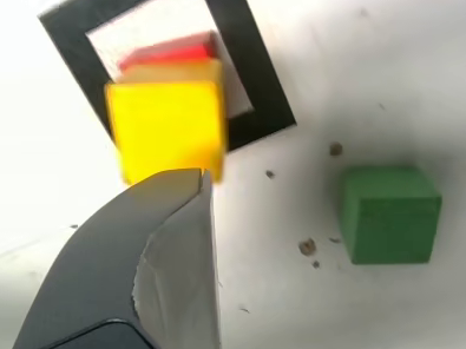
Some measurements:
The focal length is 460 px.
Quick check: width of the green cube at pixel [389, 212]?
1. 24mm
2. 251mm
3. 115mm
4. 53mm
4

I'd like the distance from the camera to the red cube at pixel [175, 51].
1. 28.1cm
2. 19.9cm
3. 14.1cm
2

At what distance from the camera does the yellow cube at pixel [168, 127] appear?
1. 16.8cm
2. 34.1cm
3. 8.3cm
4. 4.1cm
1

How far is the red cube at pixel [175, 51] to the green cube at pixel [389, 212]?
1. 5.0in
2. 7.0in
1

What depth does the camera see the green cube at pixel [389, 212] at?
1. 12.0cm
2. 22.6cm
2

